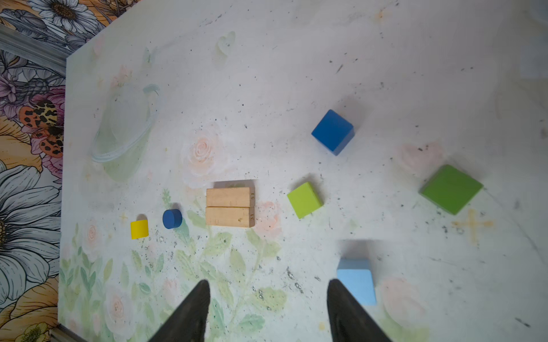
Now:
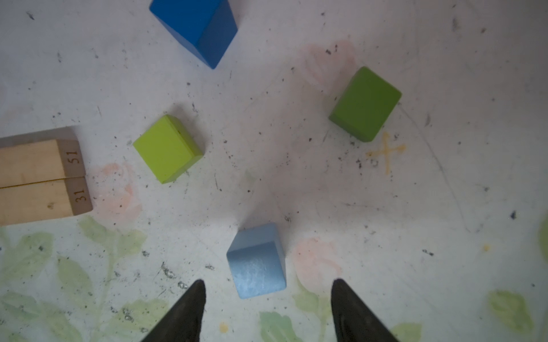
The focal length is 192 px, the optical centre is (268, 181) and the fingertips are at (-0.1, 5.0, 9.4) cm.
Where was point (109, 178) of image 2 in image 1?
[266, 209]
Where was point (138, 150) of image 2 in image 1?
[289, 198]
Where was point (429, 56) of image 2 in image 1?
[515, 156]
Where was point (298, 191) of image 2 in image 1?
[390, 241]
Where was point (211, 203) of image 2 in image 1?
[324, 236]
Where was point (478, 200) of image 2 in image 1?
out of view
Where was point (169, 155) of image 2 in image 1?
[306, 203]
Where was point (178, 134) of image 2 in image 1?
[313, 193]
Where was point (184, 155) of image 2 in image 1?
[315, 205]
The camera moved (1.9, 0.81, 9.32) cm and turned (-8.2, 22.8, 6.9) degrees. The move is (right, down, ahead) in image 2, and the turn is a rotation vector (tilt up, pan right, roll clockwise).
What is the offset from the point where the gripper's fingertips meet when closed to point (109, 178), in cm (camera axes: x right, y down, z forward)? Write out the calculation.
Match in image 1: (266, 209)
Lens distortion: small
With the camera's turn undone = (266, 209) rotated by (8.2, -22.8, -6.9) degrees = (188, 187)
Parallax in x = 188 - 109 = 79 px
Pixels from centre = 188 - 268 = -80 px
Depth = (focal length * move right - pixels from centre * move ahead) / parallax = (192 * 1.9 - (-80) * 9.32) / 79 = (364.8 - (-745.6)) / 79 = 1110.4 / 79 = 14.1 cm
Right of the camera = (x - centre x) * depth / focal length = (109 - 268) * 14.1 / 192 = -11.7 cm
Down from the camera = (y - centre y) * depth / focal length = (178 - 181) * 14.1 / 192 = -0.2 cm
Offset = (right, down, depth) - fingertips = (-11.7, -0.2, 14.1) - (-0.1, 5.0, 9.4) = (-11.6, -5.2, 4.7) cm
Between the fingers? no
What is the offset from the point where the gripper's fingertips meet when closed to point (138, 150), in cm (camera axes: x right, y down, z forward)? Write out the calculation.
Match in image 1: (289, 198)
Lens distortion: small
With the camera's turn undone = (289, 198) rotated by (8.2, -22.8, -6.9) degrees = (211, 172)
Parallax in x = 211 - 138 = 73 px
Pixels from centre = 211 - 268 = -57 px
Depth = (focal length * move right - pixels from centre * move ahead) / parallax = (192 * 1.9 - (-57) * 9.32) / 73 = (364.8 - (-531.24)) / 73 = 896.04 / 73 = 12.3 cm
Right of the camera ≈ -8.3 cm
Down from the camera ≈ -1.8 cm
Offset = (right, down, depth) - fingertips = (-8.3, -1.8, 12.3) - (-0.1, 5.0, 9.4) = (-8.2, -6.8, 2.9) cm
Between the fingers? no
